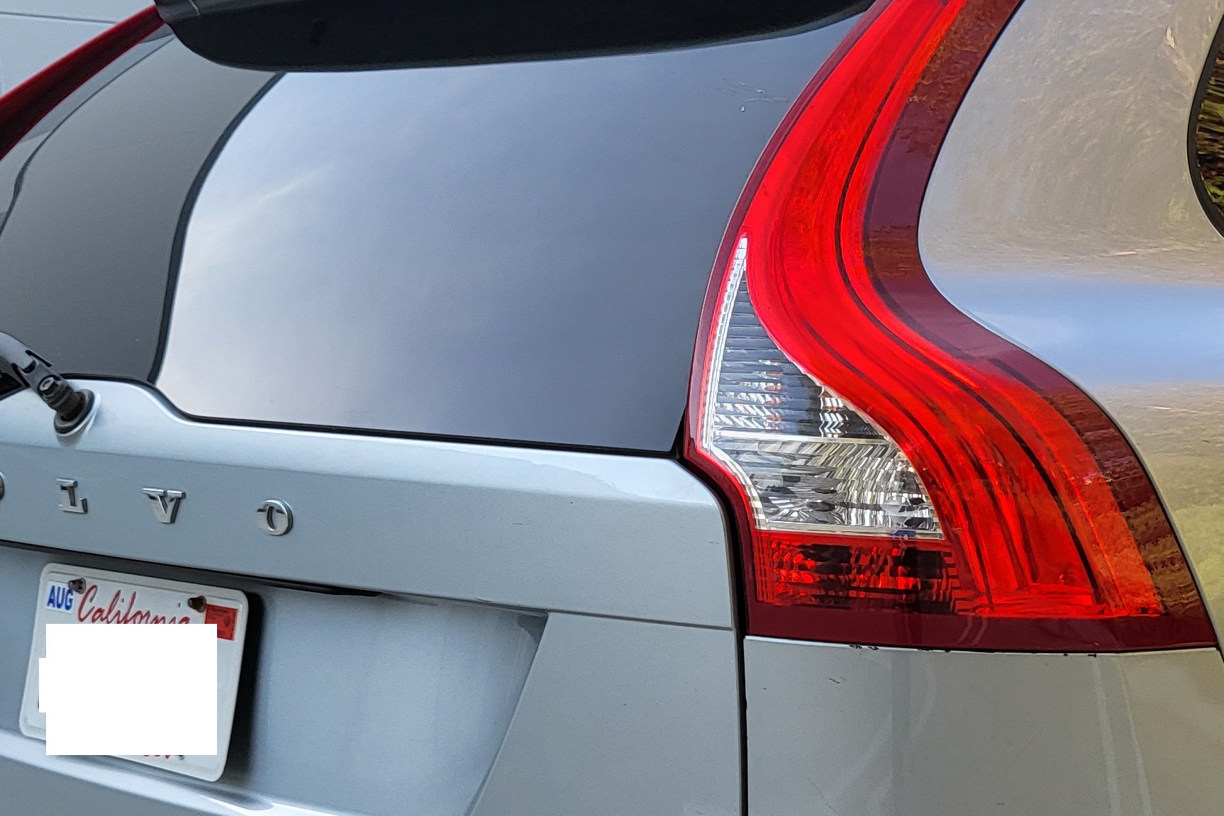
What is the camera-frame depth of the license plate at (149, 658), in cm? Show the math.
Edge pixels: (31, 652), (239, 685)
Actual size across the line of sight ~ 17.6 cm
Size in pixels = sqrt((239 - 31)**2 + (685 - 652)**2) = 211 px
Focal length ~ 2130 px
Distance from the camera = focal length * actual size / size in pixels = 2130 * 17.6 / 211 = 177.7 cm
